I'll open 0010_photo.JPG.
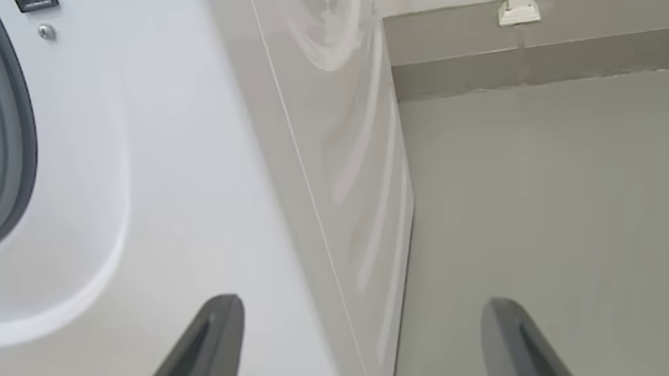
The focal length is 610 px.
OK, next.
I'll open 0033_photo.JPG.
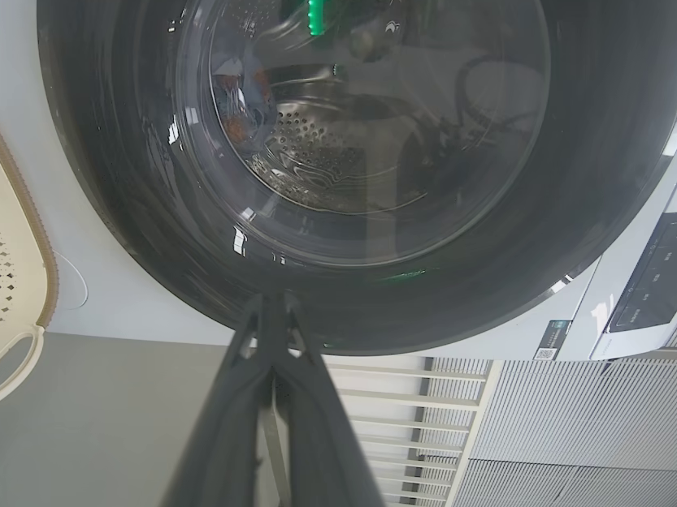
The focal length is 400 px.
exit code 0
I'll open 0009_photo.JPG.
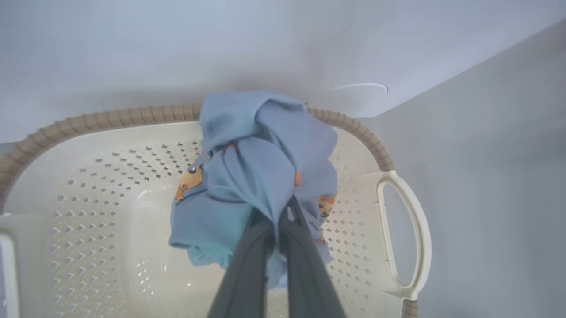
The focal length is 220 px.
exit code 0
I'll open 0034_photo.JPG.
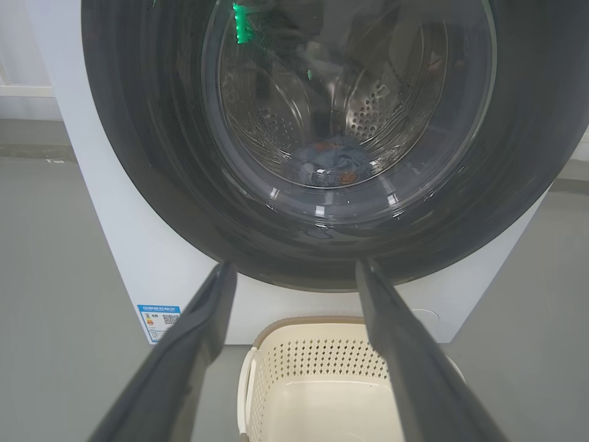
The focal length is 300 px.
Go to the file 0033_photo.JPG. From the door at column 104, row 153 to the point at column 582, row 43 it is 37.3 centimeters.
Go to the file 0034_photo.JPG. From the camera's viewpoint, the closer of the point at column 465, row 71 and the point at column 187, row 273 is the point at column 465, row 71.
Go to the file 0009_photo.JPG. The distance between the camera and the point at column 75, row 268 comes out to 17.8 centimeters.
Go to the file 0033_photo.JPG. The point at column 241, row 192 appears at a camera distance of 39.2 centimeters.
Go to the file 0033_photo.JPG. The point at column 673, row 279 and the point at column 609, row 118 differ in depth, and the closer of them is the point at column 609, row 118.
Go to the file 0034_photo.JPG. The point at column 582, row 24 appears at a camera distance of 23.1 centimeters.
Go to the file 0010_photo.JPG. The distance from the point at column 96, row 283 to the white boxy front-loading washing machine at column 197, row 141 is 15.1 centimeters.
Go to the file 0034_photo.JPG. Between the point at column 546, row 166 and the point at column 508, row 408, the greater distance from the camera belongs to the point at column 508, row 408.
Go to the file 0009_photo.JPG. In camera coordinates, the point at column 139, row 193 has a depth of 23.3 centimeters.
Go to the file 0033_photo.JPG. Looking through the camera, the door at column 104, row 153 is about 31.2 centimeters away.
